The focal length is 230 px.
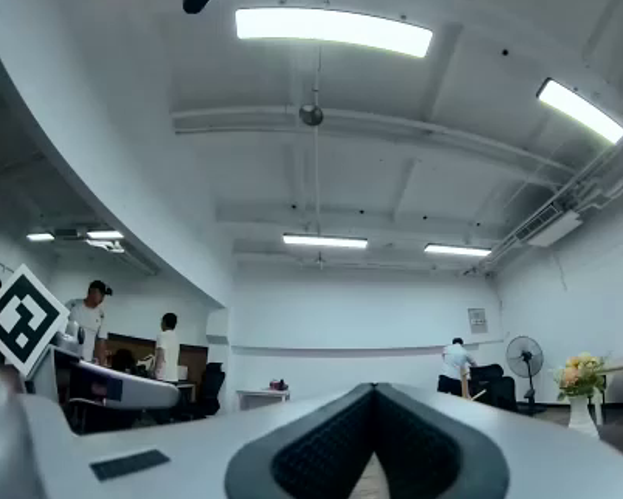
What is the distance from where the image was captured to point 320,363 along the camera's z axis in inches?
153.38

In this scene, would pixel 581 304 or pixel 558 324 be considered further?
pixel 558 324

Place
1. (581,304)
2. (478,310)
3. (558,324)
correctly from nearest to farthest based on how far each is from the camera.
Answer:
(581,304), (558,324), (478,310)

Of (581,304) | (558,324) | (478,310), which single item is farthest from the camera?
(478,310)

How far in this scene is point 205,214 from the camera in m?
3.492

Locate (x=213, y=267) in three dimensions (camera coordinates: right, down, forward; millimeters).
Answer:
(-1560, 263, 3758)

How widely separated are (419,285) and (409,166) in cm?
258.3

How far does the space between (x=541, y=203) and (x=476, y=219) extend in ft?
3.817

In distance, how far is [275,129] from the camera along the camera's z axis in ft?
7.786

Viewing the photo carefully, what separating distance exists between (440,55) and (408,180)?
1.532m

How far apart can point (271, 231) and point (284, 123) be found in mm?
1941

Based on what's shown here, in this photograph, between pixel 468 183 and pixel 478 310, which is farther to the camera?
pixel 478 310

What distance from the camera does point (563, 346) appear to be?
6.856ft

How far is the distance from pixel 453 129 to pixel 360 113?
3.369 ft

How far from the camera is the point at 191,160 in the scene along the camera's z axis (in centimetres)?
296.8

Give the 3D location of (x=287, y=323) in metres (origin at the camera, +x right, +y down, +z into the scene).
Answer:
(-0.466, 1.322, 4.225)

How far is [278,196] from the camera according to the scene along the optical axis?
11.427ft

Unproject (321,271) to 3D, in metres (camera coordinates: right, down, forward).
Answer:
(0.188, 0.441, 4.620)

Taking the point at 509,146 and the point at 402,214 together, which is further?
the point at 402,214

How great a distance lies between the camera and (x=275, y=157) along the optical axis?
9.537 feet

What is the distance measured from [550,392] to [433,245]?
3.315 meters

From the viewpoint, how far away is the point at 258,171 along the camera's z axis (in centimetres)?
312.9

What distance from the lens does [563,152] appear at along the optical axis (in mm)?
1842
